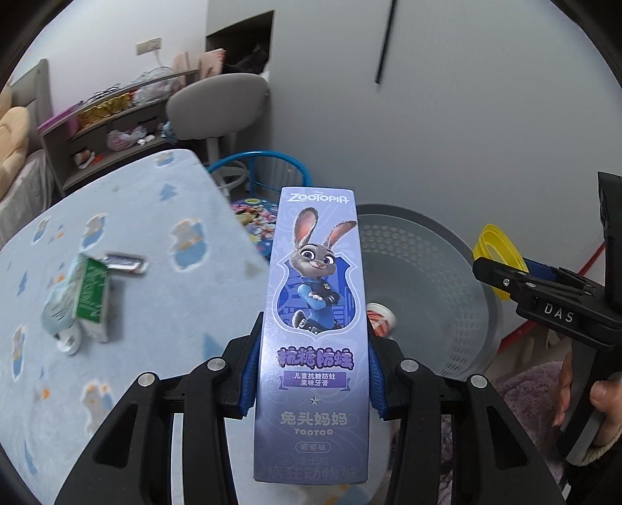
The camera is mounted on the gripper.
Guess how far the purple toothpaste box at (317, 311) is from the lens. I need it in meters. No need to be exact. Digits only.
0.10
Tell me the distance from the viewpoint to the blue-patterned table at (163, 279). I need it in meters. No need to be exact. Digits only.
0.23
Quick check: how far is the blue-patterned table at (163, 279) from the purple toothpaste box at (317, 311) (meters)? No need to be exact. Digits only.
0.21
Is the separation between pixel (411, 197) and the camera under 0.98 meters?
Yep.
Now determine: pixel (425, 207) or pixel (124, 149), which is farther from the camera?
pixel (124, 149)
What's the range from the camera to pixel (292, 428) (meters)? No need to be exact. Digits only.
0.07
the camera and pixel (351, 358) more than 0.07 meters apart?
Yep.
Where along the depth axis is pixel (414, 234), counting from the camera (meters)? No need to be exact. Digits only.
0.34
